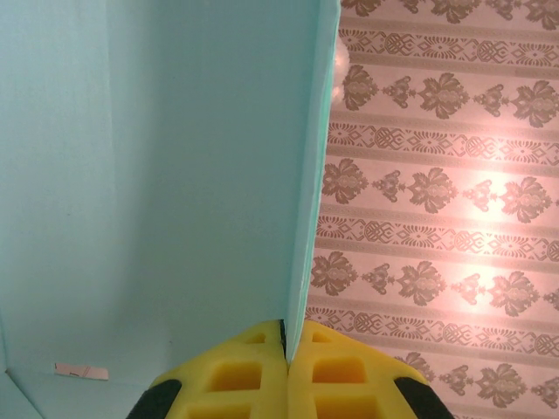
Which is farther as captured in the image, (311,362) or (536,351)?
(536,351)

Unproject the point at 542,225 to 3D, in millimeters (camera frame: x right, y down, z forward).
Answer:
(389, 24, 502)

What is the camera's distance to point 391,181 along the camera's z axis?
0.514 meters

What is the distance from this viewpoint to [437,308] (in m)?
0.515

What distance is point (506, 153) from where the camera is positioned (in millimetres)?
503

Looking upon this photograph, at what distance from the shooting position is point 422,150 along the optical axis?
0.510m

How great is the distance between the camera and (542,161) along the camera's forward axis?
50.0 centimetres

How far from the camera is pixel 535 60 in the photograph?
0.497 meters

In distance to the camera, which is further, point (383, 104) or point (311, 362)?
point (383, 104)

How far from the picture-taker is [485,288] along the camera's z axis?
0.510 metres

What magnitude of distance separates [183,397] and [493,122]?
579 millimetres

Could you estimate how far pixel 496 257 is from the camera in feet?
1.666

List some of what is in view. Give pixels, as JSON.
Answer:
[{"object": "paper box", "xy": [158, 174]}]

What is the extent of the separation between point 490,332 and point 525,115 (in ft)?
1.078

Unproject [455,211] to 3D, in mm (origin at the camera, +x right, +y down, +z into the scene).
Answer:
(261, 4, 510)

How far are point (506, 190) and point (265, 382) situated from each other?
559mm

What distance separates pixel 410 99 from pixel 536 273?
321 mm
